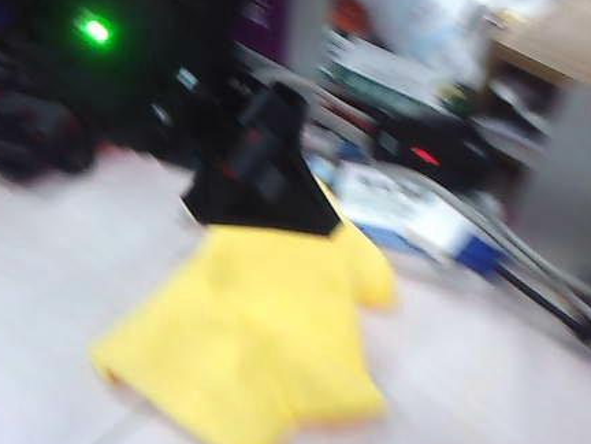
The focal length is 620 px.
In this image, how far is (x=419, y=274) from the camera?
496mm

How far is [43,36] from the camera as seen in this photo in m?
0.210

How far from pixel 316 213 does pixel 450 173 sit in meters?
0.275

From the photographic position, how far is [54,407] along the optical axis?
14.87 inches

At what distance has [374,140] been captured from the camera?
1.859 ft

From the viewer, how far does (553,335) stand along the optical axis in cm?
46.5

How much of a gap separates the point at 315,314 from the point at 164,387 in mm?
103

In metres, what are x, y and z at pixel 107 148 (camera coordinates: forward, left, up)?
(0.573, 0.171, 0.066)

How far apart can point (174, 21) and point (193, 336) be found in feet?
0.655

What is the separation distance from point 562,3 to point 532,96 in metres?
0.139

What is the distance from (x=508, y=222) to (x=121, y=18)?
375mm

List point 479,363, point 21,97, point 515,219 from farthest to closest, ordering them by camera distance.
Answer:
point 21,97
point 515,219
point 479,363

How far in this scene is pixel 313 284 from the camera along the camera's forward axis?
394 mm

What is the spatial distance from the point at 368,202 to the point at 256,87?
30.3 cm

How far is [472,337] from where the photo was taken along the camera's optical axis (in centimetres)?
45.4

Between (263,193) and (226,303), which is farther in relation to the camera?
(226,303)

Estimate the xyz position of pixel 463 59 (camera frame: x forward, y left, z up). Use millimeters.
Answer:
(607, -161, 155)

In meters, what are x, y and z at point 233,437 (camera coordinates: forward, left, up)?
(0.360, 0.037, -0.127)

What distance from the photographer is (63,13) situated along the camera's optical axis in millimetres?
209

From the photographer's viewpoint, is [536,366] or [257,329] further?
[536,366]

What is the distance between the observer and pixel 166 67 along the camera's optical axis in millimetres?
225

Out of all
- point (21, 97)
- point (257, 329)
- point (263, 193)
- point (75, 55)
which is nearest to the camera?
point (75, 55)

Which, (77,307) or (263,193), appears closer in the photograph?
(263,193)
